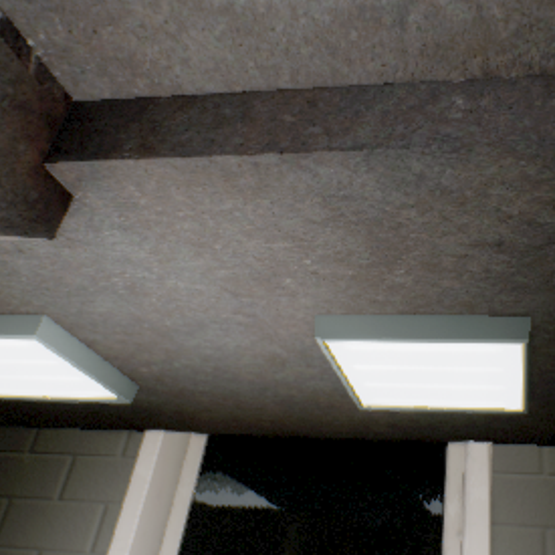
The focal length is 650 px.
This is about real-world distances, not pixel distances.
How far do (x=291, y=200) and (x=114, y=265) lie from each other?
1.73ft

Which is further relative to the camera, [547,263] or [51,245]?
[51,245]

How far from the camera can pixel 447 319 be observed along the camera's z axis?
1473mm

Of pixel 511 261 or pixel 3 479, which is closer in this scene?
pixel 511 261

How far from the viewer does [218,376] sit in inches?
81.9

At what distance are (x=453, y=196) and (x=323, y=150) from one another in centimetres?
24

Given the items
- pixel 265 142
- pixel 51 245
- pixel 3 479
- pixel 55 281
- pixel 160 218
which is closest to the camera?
pixel 265 142

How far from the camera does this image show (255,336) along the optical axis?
1765mm

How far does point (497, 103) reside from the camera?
0.99m

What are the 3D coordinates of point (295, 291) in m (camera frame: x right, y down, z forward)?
(0.05, 0.03, 1.50)

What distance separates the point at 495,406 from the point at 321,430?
79 centimetres

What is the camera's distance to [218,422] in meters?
2.52

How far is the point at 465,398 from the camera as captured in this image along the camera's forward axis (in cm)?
179

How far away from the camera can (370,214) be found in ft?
3.88

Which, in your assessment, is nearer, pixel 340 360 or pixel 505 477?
pixel 340 360

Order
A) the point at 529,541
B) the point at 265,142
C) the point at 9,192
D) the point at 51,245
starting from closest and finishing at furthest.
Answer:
1. the point at 265,142
2. the point at 9,192
3. the point at 51,245
4. the point at 529,541

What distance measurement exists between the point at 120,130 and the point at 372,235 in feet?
1.63

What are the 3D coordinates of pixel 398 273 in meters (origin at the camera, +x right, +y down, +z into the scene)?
(0.26, -0.01, 1.35)

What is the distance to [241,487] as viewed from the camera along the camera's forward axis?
271 cm

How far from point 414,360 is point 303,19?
0.91 metres

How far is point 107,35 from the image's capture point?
114cm

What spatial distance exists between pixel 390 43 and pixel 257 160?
30 centimetres

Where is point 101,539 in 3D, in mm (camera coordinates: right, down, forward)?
(-589, 926, 2598)
